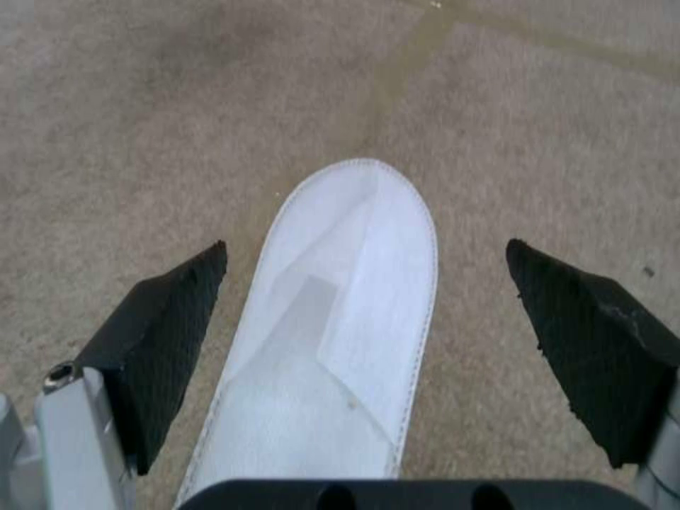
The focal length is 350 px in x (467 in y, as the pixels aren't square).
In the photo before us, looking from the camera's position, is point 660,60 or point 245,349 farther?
point 660,60

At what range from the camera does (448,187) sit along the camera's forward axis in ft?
0.877

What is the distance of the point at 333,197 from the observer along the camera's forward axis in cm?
24.8

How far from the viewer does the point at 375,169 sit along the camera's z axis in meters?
0.265

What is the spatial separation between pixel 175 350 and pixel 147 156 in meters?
0.243

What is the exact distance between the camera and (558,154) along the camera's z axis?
292 mm

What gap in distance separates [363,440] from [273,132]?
0.710 feet

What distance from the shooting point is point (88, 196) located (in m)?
0.256

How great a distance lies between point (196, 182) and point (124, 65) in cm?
19.2

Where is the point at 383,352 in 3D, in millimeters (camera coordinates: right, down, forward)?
(23, 38, 183)

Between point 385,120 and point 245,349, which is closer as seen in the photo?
point 245,349

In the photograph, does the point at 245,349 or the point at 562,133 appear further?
the point at 562,133

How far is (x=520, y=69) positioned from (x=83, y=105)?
1.445 ft

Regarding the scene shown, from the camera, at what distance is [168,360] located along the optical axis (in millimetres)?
83

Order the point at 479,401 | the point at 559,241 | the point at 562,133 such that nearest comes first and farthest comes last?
the point at 479,401 < the point at 559,241 < the point at 562,133

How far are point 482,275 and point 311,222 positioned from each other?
0.114m

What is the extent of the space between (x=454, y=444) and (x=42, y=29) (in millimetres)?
553

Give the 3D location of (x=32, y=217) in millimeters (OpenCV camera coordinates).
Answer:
(-216, -20, 243)

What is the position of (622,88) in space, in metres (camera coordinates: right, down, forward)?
(0.289, -0.129, 0.354)

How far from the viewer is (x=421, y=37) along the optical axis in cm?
41.4

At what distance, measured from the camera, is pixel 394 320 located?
194mm

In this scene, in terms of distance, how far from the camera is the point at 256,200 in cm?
25.7

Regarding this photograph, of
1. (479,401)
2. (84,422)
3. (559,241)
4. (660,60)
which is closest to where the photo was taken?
(84,422)
